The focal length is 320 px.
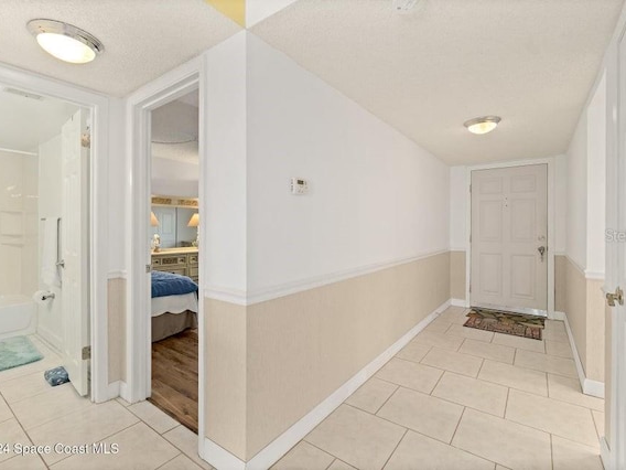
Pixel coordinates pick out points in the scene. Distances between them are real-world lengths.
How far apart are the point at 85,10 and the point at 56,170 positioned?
2.66 metres

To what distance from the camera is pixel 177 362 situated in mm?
3007

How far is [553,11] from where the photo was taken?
1384 mm

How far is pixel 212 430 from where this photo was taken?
175cm

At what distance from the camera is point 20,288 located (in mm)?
4346

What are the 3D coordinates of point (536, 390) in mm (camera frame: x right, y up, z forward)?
(1726, -1196, 2402)

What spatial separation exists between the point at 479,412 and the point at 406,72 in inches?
90.1

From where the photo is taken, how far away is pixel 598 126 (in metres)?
2.31

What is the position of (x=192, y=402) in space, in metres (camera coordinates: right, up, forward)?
(-0.87, -1.22, 2.34)

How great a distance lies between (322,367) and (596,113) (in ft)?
8.92

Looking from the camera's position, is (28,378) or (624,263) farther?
(28,378)

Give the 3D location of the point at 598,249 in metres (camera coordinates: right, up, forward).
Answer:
(2.11, -0.11, 2.28)

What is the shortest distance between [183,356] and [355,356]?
1.75 m

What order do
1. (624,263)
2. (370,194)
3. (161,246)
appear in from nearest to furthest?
(624,263)
(370,194)
(161,246)

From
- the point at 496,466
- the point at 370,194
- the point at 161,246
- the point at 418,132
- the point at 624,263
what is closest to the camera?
the point at 624,263

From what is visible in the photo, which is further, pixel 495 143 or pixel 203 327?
pixel 495 143

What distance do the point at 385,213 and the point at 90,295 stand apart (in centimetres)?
244

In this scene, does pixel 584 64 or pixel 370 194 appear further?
pixel 370 194

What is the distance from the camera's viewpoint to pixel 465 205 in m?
4.93

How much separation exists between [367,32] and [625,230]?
1.48 metres

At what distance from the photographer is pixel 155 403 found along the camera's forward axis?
90.9 inches

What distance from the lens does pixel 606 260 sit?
1624 millimetres

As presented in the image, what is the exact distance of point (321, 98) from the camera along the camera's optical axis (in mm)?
2095
